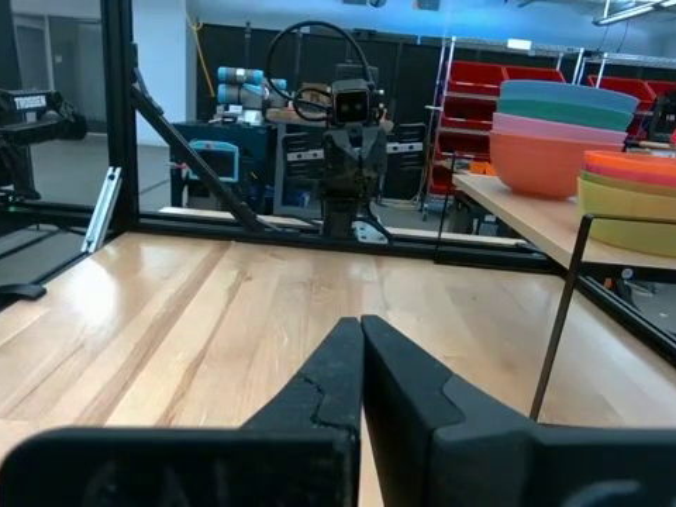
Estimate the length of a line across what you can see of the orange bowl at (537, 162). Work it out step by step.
Actual size ~ 6.8 cm
Edges: (550, 198), (556, 140)
Size in pixels = sqrt((556 - 550)**2 + (198 - 140)**2) = 58 px
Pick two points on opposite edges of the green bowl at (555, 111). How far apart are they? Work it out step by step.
Actual size ~ 13.9 cm
Edges: (499, 103), (630, 122)
Size in pixels = sqrt((630 - 499)**2 + (122 - 103)**2) = 132 px
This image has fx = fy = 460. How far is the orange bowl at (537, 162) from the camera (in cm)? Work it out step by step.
Depth = focal length * actual size / size in pixels = 460 * 6.8 / 58 = 53.9 cm
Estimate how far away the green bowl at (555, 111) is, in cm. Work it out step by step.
Depth = focal length * actual size / size in pixels = 460 * 13.9 / 132 = 48.4 cm
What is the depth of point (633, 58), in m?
3.868
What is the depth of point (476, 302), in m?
0.594
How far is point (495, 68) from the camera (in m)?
3.903
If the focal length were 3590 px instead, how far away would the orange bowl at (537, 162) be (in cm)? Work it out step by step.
Depth = focal length * actual size / size in pixels = 3590 * 6.8 / 58 = 420.9 cm
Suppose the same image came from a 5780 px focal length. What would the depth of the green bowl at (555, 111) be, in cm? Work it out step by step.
Depth = focal length * actual size / size in pixels = 5780 * 13.9 / 132 = 608.7 cm
